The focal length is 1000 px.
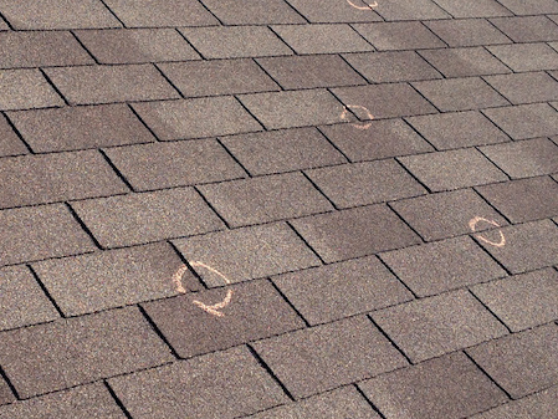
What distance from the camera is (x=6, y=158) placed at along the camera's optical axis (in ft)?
11.6

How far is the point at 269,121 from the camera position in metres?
4.45

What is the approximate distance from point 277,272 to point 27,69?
1.34 metres

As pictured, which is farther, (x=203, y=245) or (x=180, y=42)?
(x=180, y=42)

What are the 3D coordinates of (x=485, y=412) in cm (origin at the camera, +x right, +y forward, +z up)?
(70, 360, -70)

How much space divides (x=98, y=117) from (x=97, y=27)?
2.23 feet

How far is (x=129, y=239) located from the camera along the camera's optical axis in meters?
3.49

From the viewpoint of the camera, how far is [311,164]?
4317mm

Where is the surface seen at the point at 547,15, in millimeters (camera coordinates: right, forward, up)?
(1698, 6574, 1241)

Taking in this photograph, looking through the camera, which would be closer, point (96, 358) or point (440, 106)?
point (96, 358)

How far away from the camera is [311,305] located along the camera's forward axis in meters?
3.63

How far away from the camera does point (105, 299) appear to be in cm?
322

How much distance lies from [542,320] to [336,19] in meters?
2.06

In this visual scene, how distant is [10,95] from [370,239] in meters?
1.55

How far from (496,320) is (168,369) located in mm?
1507

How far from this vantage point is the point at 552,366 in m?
3.99

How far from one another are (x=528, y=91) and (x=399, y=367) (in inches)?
102

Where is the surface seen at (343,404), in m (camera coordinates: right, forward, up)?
(0.20, 3.32, -0.63)

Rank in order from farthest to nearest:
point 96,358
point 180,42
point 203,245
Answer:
point 180,42 > point 203,245 > point 96,358

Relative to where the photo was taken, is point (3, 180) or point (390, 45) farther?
point (390, 45)

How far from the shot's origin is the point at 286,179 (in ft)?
13.7

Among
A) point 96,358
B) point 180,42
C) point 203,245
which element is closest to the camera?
point 96,358

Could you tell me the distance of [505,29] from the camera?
6172 mm
